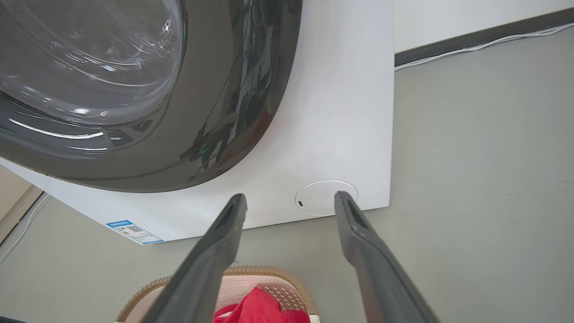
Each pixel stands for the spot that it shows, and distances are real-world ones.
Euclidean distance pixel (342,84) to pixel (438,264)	0.34 meters
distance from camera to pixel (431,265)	0.36 meters
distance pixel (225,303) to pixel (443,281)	0.34 meters
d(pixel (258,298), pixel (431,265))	0.28 meters
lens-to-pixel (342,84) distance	0.24 meters
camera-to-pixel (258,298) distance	0.30 meters
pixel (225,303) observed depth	0.34 meters
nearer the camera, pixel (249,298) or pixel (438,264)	Pixel (249,298)
